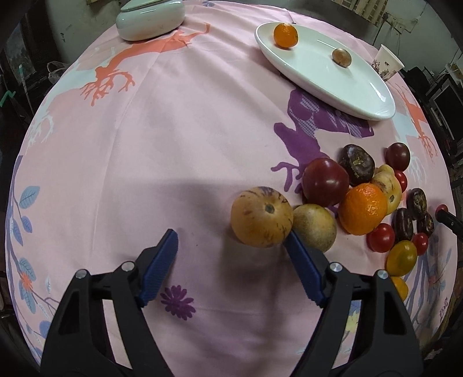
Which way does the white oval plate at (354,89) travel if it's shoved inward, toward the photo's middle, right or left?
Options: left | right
left
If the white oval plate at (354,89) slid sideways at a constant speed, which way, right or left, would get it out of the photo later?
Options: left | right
left
